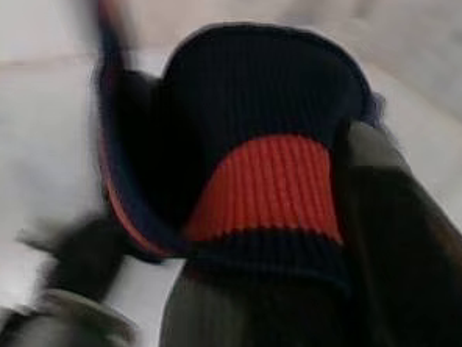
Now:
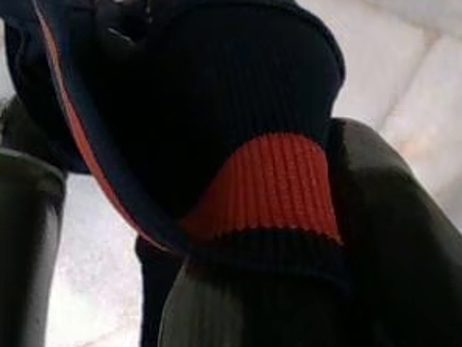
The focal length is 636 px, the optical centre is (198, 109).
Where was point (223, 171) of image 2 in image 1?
on the gripper
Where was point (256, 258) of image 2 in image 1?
on the gripper
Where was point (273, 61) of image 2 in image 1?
on the gripper
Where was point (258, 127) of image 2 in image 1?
on the gripper
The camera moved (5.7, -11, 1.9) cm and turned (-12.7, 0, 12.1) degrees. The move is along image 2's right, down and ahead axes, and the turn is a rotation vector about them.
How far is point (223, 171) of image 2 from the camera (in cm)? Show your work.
Match in image 1: it moves with the camera, so can't triangulate
Depth ≈ 6.7 cm
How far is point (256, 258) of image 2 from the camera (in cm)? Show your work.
Match in image 1: it moves with the camera, so can't triangulate
Depth ≈ 5.8 cm
